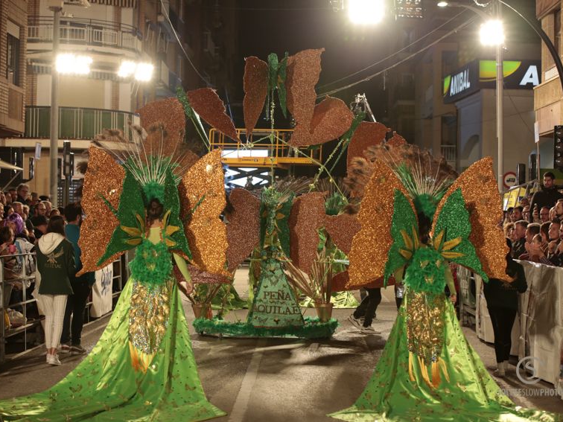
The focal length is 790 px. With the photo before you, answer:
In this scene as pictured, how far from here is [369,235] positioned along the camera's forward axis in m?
7.34

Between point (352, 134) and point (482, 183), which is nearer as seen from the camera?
point (482, 183)

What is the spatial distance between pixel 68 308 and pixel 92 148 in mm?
2796

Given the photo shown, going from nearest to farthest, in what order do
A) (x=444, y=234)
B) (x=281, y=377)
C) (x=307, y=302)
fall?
(x=444, y=234) < (x=281, y=377) < (x=307, y=302)

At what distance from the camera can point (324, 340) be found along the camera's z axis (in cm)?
1111

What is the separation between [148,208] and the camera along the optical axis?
7.50 meters

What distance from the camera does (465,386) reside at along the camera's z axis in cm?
685

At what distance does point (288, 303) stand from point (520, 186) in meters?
10.4

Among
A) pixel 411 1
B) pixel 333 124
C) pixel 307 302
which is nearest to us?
pixel 333 124

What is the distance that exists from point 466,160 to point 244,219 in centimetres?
3215

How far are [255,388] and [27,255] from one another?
12.7 ft

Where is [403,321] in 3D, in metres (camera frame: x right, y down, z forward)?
(1.10, 1.00, 7.15)

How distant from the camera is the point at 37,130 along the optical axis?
31.6 metres

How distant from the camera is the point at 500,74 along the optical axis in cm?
2046

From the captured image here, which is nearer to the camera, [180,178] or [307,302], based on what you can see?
[180,178]

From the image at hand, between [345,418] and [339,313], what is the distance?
7.67m

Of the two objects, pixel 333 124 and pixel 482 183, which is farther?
pixel 333 124

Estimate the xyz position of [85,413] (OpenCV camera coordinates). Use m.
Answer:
(-1.59, 1.64, 6.41)

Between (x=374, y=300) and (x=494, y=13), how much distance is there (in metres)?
10.7

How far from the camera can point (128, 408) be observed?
6650 millimetres

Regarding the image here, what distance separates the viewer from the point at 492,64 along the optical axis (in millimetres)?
34669

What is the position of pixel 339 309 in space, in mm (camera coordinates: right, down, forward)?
(1097, 1845, 14896)

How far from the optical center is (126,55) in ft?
111
